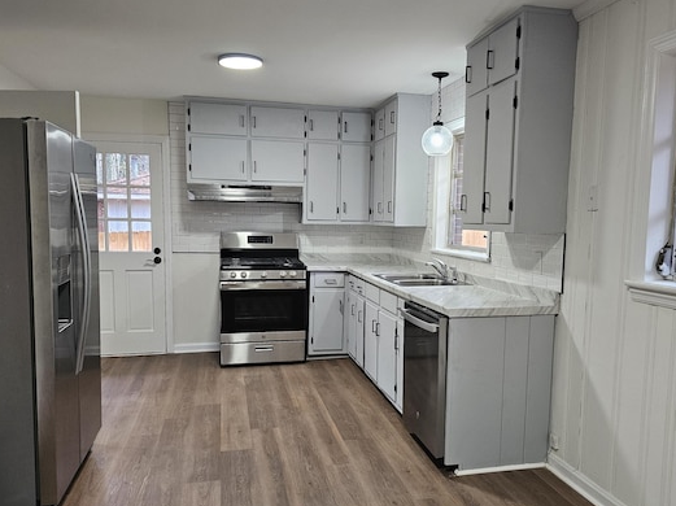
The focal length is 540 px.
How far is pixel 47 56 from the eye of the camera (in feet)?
12.4

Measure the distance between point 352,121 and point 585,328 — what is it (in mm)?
3375

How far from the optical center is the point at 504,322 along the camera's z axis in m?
2.87

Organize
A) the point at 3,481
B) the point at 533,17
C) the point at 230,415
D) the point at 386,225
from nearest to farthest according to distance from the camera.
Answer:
the point at 3,481
the point at 533,17
the point at 230,415
the point at 386,225

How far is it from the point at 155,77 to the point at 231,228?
165cm

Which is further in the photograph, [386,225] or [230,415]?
[386,225]

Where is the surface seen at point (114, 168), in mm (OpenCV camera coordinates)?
(-2108, -800, 5157)

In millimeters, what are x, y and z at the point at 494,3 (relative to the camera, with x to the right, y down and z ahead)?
(783, -1241, 2708)

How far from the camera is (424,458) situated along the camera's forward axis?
3.06 meters

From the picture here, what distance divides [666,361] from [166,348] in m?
4.42

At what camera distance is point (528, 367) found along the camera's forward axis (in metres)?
2.92

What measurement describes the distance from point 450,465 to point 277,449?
1.03 m

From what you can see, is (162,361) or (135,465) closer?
(135,465)

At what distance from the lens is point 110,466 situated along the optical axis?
2945mm

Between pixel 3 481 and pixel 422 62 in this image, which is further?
pixel 422 62

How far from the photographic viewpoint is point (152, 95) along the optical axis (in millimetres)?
4987

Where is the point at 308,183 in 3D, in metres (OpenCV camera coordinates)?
(-0.29, -0.68, 5.30)

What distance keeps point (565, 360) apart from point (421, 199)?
2.25 metres

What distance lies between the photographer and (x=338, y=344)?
16.8 feet

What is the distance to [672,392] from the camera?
216 centimetres

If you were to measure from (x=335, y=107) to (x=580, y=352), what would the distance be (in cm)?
349

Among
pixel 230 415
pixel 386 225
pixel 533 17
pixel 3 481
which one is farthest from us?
pixel 386 225

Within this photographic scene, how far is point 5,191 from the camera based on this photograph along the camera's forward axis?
2.25 metres
